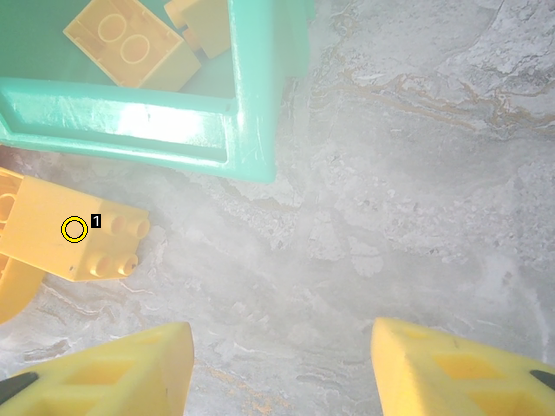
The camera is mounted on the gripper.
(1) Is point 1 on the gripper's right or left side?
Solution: left
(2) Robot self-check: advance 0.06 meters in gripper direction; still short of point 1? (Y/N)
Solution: N
